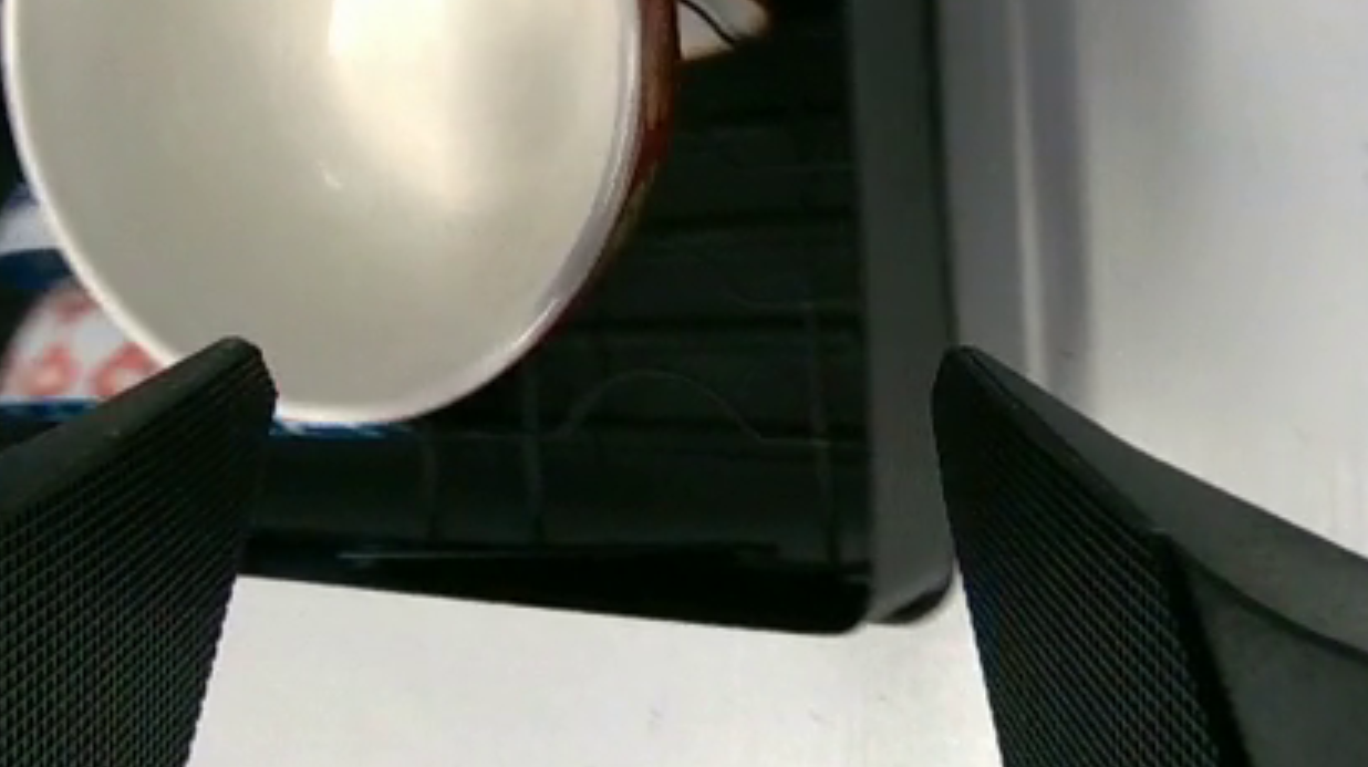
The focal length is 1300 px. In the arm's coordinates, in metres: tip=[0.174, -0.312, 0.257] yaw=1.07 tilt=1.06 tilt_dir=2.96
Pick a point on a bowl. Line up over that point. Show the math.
Bowl: at (340, 41)
Going straight down, the gripper lands at: (1070, 360)
Offset right in the image ~ -0.094 m
Offset up in the image ~ 0.060 m
Image right, in the arm's axes = (cos(yaw), sin(yaw)) = (cos(1.07), sin(1.07)) = (0.480, 0.877)
Image up, in the arm's axes = (-sin(yaw), cos(yaw)) = (-0.877, 0.480)
Move = offset right * image right + offset up * image up = -0.094 * (0.480, 0.877) + 0.060 * (-0.877, 0.480) = (-0.098, -0.054) m
Target = tip + move = (0.174, -0.312) + (-0.098, -0.054) = (0.076, -0.366) m
Length of the move = sqrt((-0.098)**2 + (-0.054)**2) = 0.112 m
Lined up already (within 0.02 m)? 0.112 >= 0.02, so no
